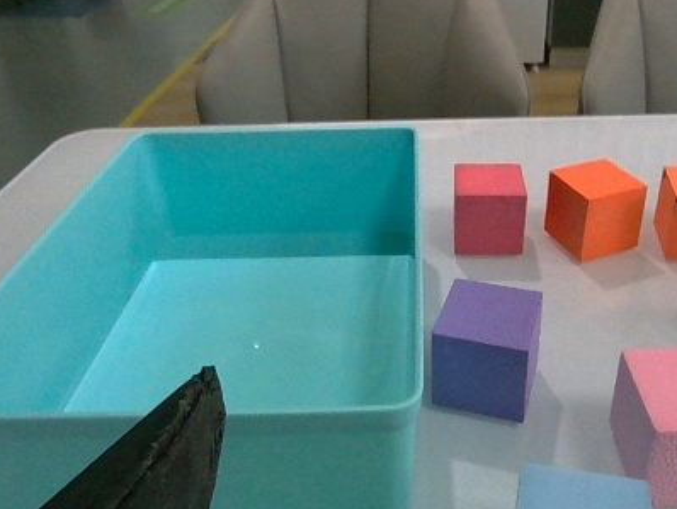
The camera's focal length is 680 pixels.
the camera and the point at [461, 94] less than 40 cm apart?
No
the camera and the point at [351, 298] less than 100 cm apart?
Yes
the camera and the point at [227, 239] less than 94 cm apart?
Yes
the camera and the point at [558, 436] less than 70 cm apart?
Yes
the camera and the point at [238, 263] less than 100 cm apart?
Yes
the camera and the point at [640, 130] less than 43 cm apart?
No
